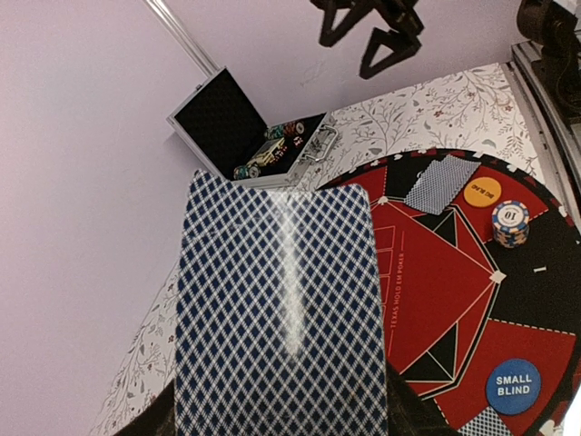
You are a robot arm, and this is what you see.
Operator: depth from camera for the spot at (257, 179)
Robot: Close to 25.3 in.
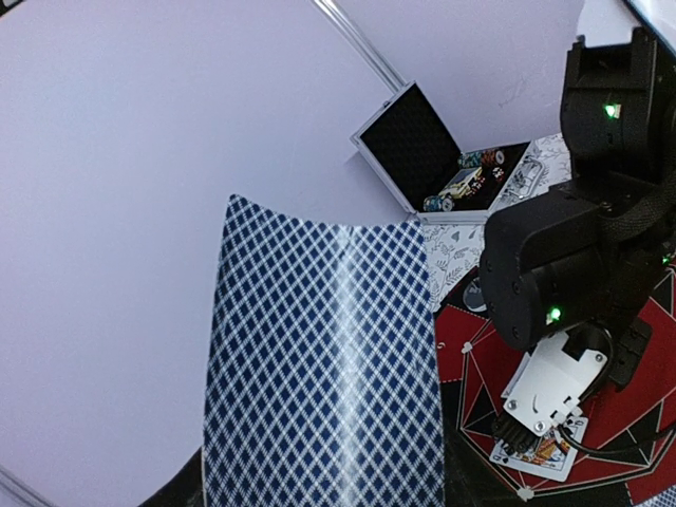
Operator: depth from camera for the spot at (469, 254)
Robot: Close to 22.2 in.
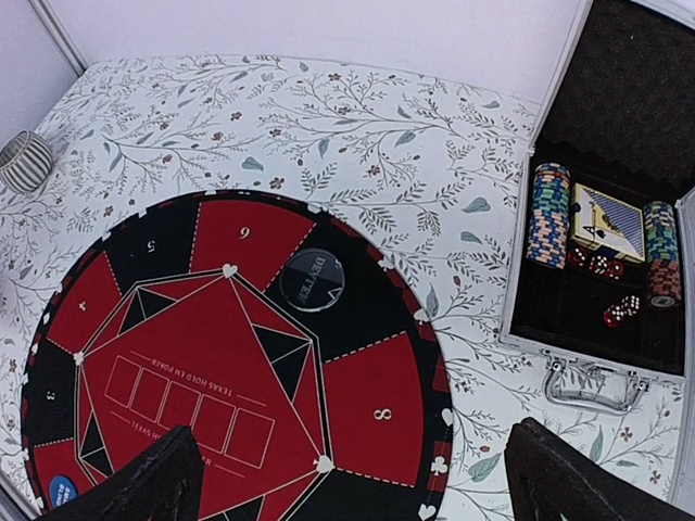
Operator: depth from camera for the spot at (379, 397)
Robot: Close to 11.5 in.
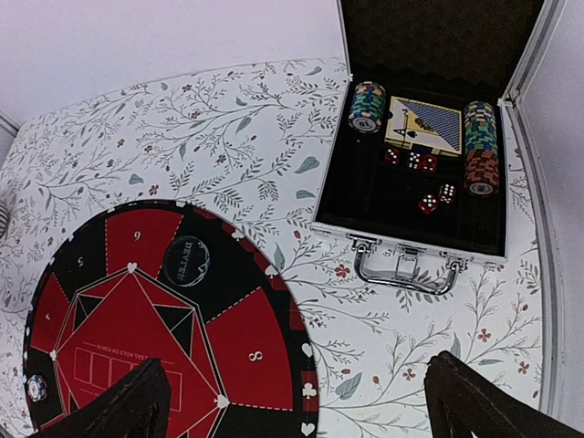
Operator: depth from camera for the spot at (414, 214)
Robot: Close to 12.3 in.
